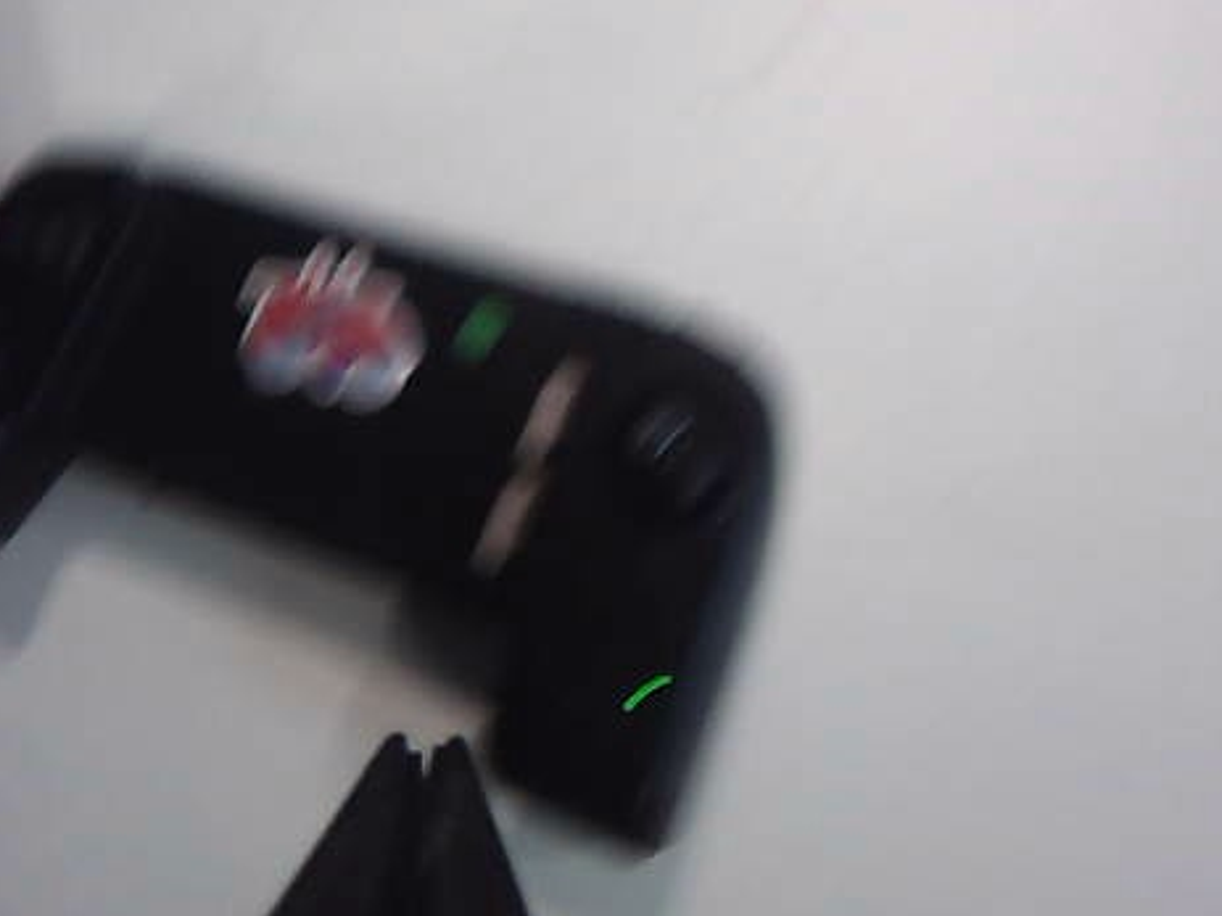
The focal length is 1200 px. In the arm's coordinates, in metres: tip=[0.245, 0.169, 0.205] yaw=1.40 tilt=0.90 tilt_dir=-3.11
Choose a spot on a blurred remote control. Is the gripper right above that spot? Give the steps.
Blurred remote control: at (347, 410)
Spot straight below the gripper: (698, 758)
Gap right in the image ≈ -0.080 m
Gap up in the image ≈ 0.074 m
Image right, in the arm's axes = (cos(yaw), sin(yaw)) = (cos(1.40), sin(1.40)) = (0.170, 0.985)
Image up, in the arm's axes = (-sin(yaw), cos(yaw)) = (-0.985, 0.170)
Move = gap right × image right + gap up × image up = -0.080 × (0.170, 0.985) + 0.074 × (-0.985, 0.170) = (-0.086, -0.066) m
Goal = tip + move = (0.245, 0.169) + (-0.086, -0.066) = (0.159, 0.103) m
Length of the move = √((-0.086)² + (-0.066)²) = 0.108 m
Lined up (within 0.02 m)? 0.108 ≥ 0.02, so no
